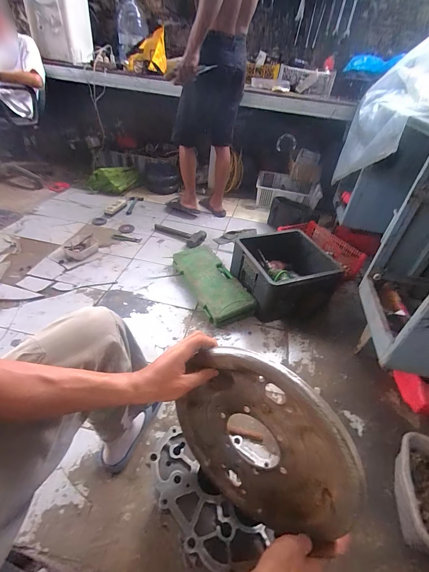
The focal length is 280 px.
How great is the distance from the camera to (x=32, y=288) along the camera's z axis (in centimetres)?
121.1

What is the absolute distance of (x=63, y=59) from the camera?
1.73 metres

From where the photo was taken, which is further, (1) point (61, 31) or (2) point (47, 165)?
(2) point (47, 165)

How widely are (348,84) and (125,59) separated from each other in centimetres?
162.7

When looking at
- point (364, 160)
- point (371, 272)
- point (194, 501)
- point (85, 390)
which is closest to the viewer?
point (85, 390)

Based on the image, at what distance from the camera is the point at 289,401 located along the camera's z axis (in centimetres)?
36.0

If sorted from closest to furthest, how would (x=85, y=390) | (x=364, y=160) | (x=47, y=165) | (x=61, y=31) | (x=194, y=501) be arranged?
(x=85, y=390) → (x=194, y=501) → (x=364, y=160) → (x=61, y=31) → (x=47, y=165)

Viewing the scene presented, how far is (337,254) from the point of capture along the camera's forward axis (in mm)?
1613

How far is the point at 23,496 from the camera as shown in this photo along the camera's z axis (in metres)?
0.38

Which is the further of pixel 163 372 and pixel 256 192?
pixel 256 192

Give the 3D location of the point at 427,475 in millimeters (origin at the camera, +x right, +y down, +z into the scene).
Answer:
(555, 494, 728)

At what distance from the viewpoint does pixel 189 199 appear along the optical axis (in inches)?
80.02

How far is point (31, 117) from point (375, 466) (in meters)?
2.41

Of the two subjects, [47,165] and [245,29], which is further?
[47,165]

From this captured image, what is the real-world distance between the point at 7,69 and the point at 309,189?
6.711 ft

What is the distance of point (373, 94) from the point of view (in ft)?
4.88

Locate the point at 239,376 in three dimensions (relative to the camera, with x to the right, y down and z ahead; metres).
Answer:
(0.037, 0.132, 0.406)

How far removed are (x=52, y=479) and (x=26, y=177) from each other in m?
1.98

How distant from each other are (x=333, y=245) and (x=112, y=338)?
4.832 feet

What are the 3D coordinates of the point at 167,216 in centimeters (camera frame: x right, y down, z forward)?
(-31.7, -47.4, 189.7)

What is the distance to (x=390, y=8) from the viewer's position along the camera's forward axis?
5.946ft

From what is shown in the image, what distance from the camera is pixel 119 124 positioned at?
239.7cm

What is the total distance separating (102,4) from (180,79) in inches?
49.04
